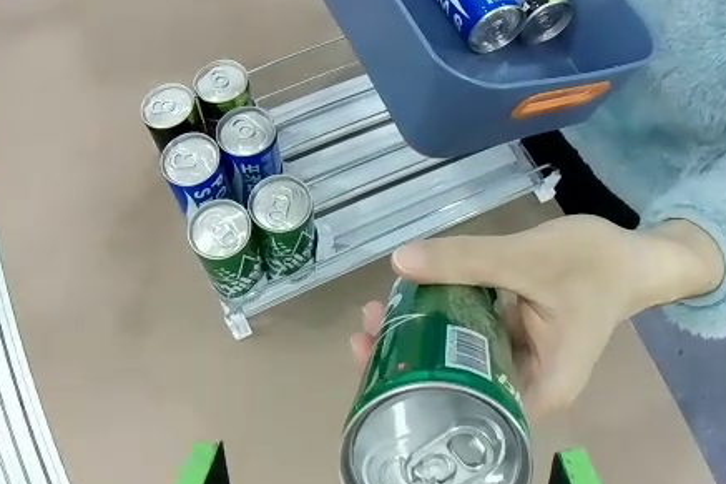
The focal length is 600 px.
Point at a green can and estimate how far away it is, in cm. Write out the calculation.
Pixel: (221, 238)
Endpoints: (202, 260), (252, 235)
Size in the image = sqrt((252 - 202)^2 + (260 - 235)^2) = 56 px
Real size ≈ 4.5 cm
Depth = focal length * real size / size in the image = 600 * 4.5 / 56 = 48.2 cm
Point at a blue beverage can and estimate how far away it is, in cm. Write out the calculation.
Pixel: (248, 128)
Endpoints: (227, 160), (276, 143)
Size in the image = sqrt((276 - 227)^2 + (160 - 143)^2) = 52 px
Real size ≈ 4.4 cm
Depth = focal length * real size / size in the image = 600 * 4.4 / 52 = 50.8 cm
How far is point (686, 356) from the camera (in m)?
1.565
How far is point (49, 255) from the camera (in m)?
0.594
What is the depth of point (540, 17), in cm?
42.8
